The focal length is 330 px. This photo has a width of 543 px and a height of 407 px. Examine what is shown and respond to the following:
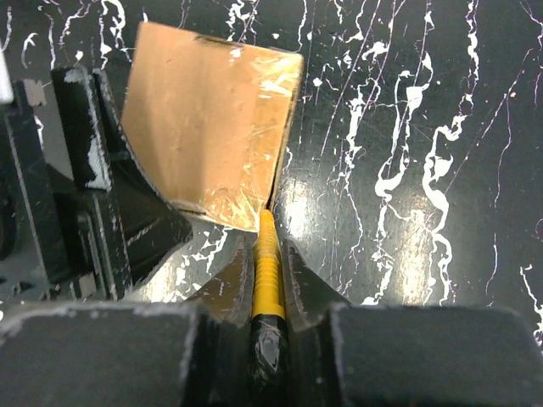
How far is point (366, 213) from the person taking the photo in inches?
10.92

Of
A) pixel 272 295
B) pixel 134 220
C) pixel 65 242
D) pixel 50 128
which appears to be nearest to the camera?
pixel 272 295

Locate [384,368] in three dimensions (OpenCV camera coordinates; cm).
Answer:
(1.0, 1.5, 3.1)

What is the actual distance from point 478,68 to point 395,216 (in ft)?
0.45

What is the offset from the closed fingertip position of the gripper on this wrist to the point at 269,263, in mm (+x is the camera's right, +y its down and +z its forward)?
(0, 1, -28)

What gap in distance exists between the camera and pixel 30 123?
12.2 centimetres

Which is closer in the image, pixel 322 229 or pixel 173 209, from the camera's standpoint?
pixel 173 209

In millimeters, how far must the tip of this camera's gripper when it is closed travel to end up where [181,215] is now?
85

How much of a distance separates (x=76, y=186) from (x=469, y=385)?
0.16 meters

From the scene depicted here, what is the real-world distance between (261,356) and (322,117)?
22.1cm

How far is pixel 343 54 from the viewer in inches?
10.41

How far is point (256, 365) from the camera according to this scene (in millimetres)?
82

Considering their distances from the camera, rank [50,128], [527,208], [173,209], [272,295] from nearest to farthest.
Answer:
1. [272,295]
2. [173,209]
3. [50,128]
4. [527,208]

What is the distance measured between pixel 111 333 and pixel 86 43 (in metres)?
0.30

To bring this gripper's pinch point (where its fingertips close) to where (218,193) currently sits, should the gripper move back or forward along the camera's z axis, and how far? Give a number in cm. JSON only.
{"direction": "forward", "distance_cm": 6.2}

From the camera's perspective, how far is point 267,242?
0.463ft

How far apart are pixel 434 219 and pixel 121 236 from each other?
24.3 cm

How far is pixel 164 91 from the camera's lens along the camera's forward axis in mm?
206

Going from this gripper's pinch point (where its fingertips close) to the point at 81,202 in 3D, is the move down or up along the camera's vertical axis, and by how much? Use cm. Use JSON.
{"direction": "up", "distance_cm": 2.1}

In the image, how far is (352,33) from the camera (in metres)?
0.26

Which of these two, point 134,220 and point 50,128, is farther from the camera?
point 50,128

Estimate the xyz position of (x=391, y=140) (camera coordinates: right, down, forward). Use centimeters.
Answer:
(9.6, -5.5, 27.2)

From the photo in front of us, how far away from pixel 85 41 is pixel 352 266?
11.07 inches

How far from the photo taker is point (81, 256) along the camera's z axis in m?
0.14

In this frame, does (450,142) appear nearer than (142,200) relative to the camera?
No

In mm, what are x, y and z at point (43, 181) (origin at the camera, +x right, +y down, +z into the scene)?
(-89, -10, 127)

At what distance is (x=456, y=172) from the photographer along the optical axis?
276 mm
